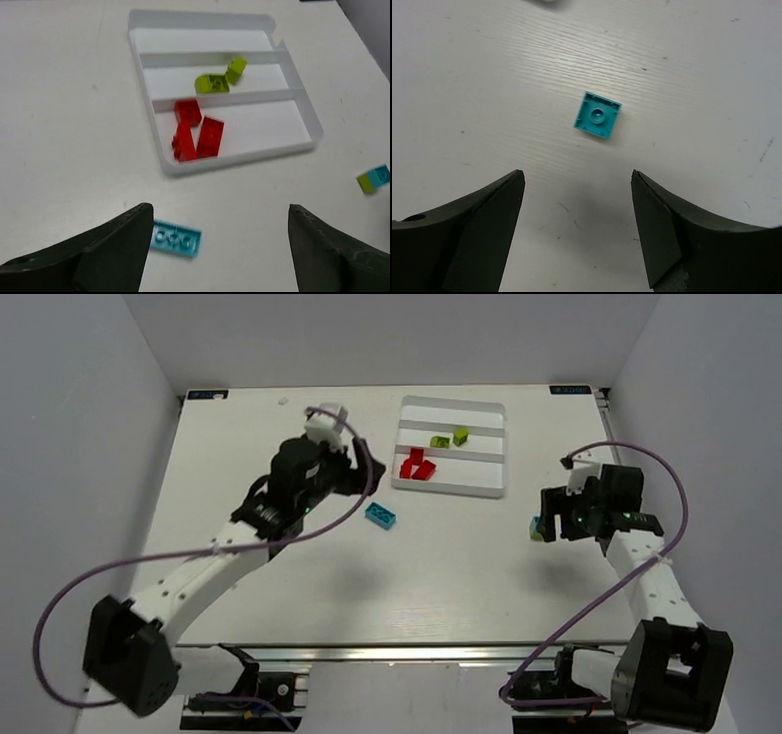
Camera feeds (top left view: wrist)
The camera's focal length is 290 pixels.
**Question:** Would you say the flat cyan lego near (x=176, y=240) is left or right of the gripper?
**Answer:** Left.

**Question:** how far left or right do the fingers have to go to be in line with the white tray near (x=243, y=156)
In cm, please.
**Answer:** 2.4 cm right.

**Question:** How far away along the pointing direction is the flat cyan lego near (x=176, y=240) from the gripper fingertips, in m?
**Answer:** 0.082 m.

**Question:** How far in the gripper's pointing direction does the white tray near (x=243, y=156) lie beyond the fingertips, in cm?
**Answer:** 20.8 cm.

